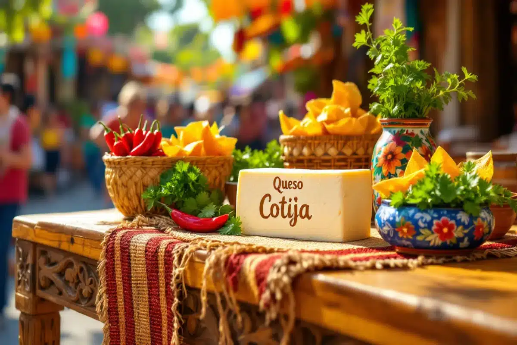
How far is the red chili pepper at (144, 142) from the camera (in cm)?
189.7
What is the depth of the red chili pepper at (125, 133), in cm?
192.7
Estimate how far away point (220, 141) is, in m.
1.976
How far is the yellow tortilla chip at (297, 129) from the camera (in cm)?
190.5
